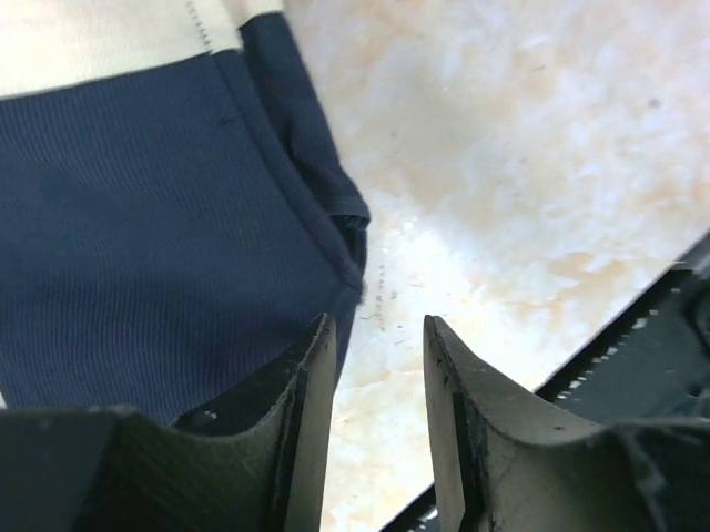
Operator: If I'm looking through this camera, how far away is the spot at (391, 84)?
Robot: Its depth is about 231 millimetres.
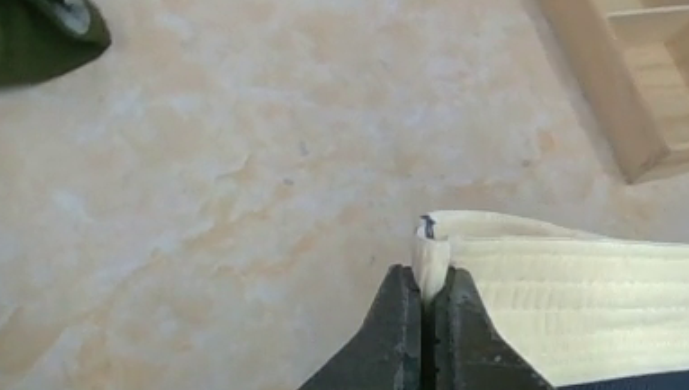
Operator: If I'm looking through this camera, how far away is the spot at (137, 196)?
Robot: Its depth is about 441 millimetres.
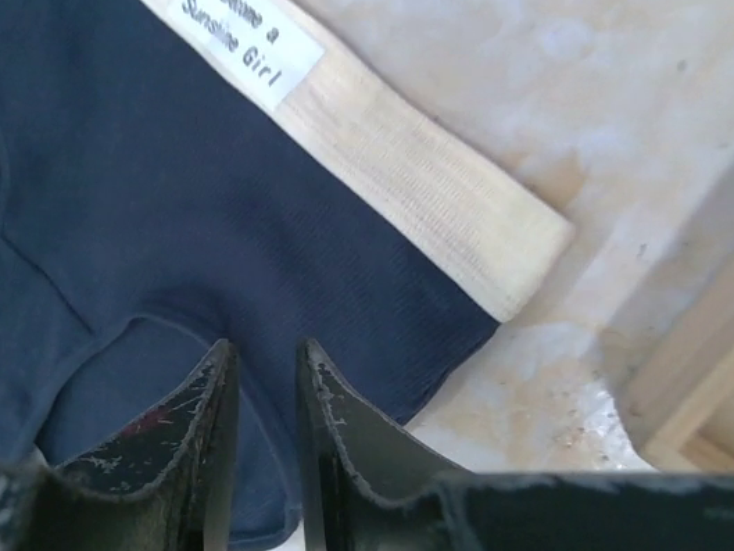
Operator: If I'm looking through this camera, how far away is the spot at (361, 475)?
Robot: Its depth is about 71 millimetres.
